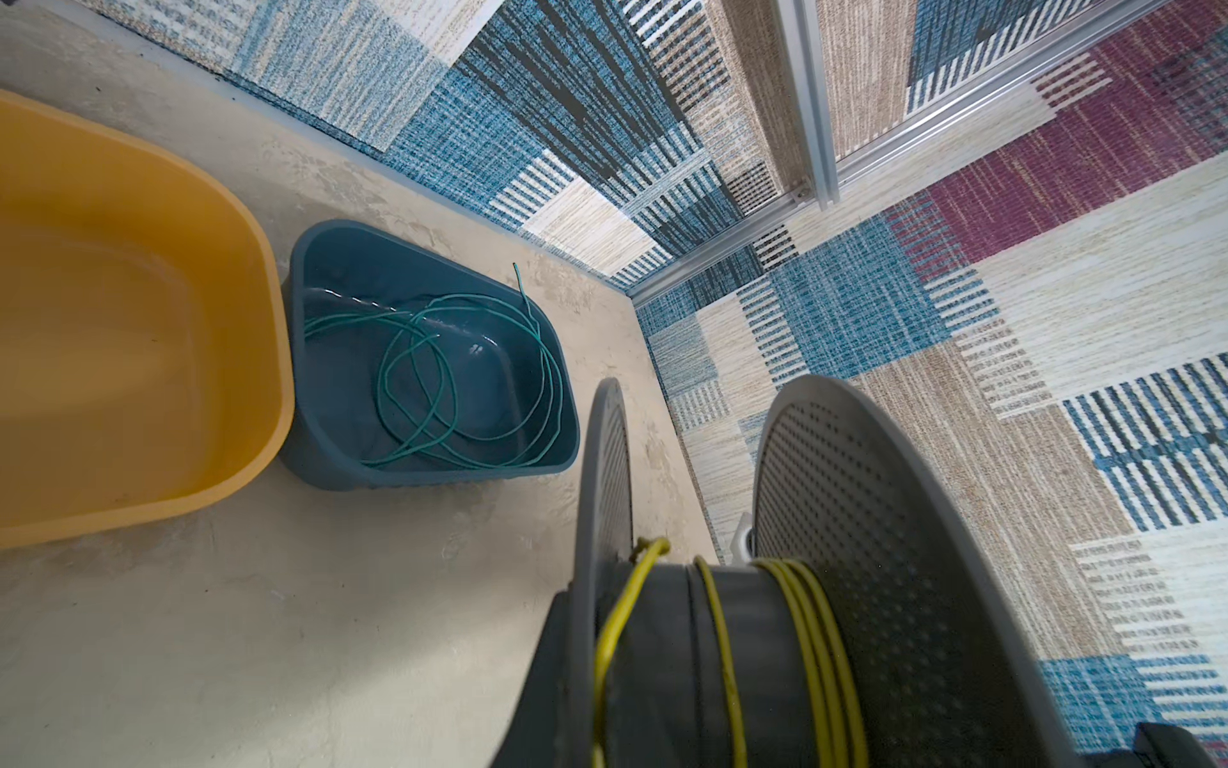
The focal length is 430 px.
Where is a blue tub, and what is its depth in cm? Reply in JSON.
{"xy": [355, 267], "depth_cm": 31.0}
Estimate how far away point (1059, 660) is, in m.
0.549
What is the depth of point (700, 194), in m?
0.692
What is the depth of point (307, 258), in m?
0.268
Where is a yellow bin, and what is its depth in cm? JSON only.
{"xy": [147, 385], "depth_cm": 21.7}
